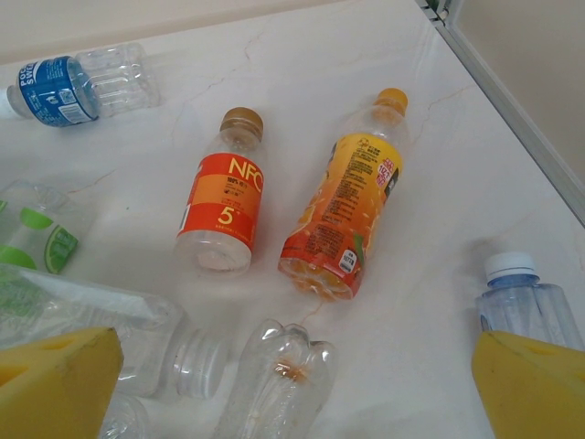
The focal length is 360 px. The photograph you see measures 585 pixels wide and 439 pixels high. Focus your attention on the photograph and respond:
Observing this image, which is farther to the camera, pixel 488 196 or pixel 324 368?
pixel 488 196

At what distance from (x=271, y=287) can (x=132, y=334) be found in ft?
0.379

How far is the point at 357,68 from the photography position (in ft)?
1.392

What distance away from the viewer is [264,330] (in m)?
0.237

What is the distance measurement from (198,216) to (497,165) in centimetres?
28.6

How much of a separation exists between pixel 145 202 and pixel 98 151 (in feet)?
0.301

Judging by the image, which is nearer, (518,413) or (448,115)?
(518,413)

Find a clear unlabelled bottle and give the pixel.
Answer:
(279, 375)

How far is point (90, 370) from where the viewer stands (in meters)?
0.082

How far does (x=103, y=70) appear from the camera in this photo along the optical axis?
14.29 inches

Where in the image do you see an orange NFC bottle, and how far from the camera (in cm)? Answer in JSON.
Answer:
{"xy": [224, 206], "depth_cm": 26.6}

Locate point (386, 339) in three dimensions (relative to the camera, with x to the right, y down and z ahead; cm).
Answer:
(7.3, 9.2, 27.3)

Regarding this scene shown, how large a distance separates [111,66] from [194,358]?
0.306 meters

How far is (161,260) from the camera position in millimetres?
313

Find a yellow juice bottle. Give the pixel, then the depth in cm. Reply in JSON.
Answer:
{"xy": [343, 215], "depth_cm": 25.9}

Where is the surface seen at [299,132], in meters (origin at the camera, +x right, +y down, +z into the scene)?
(0.009, -0.092, 0.379)

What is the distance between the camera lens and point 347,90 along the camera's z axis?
40.7 cm

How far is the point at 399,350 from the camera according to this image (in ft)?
0.881

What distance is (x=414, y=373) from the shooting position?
0.261 meters
